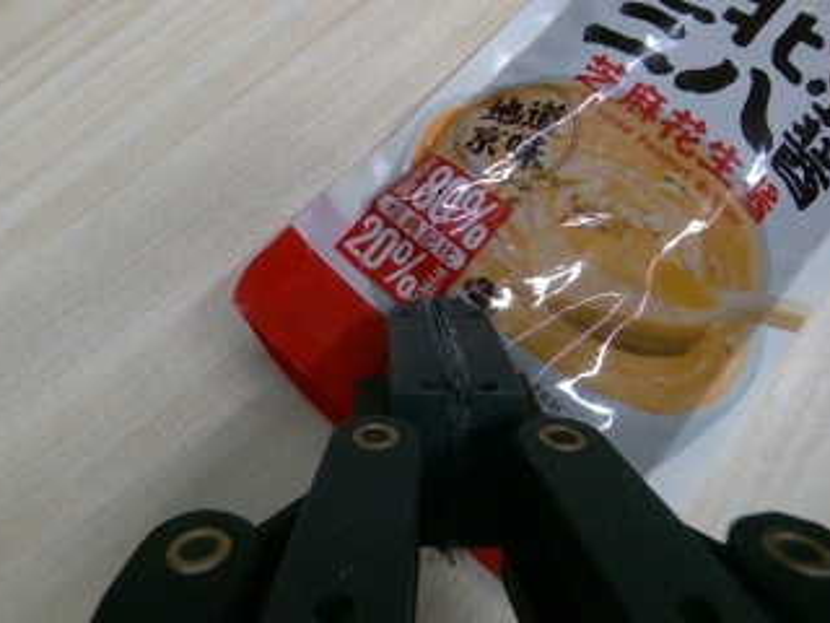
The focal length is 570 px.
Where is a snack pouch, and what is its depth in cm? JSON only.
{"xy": [626, 188], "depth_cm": 10.8}
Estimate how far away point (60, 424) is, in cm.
11.0
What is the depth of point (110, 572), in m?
0.105
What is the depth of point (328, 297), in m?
0.109
